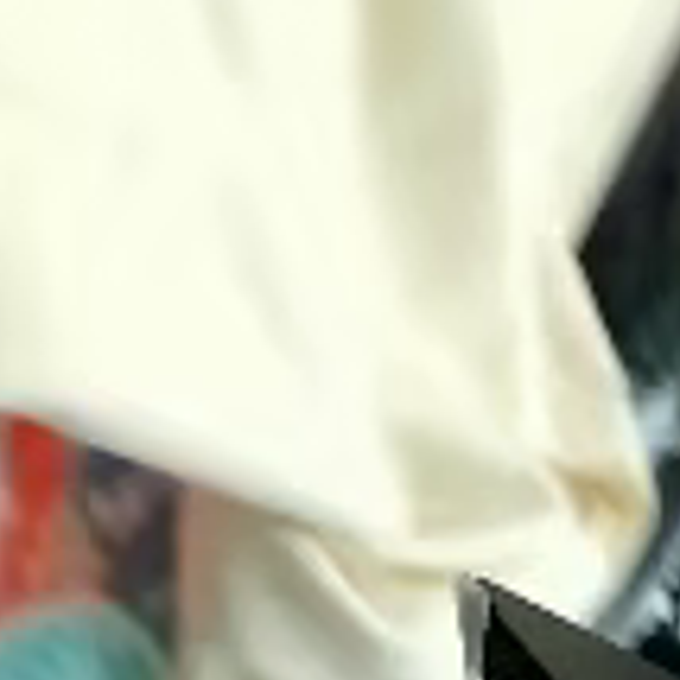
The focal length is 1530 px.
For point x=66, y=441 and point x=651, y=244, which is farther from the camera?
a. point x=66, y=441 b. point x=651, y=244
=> b. point x=651, y=244
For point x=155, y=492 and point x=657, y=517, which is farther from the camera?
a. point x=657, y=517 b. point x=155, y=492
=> a. point x=657, y=517
